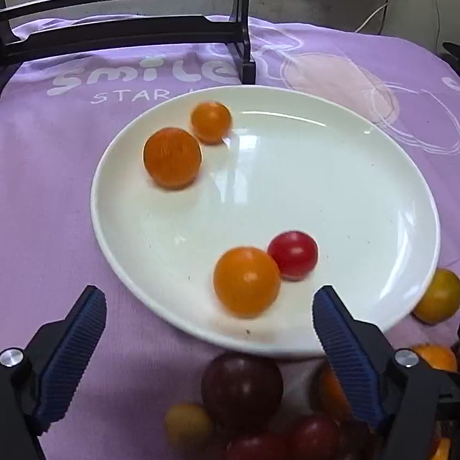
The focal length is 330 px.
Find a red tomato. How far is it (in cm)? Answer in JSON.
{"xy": [292, 249], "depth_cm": 18.9}
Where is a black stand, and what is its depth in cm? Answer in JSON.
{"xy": [7, 49], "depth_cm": 36.9}
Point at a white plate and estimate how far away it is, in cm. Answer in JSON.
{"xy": [298, 161], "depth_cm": 27.7}
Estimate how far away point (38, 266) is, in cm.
20.4
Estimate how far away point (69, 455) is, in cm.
12.9
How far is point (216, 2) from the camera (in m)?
0.910
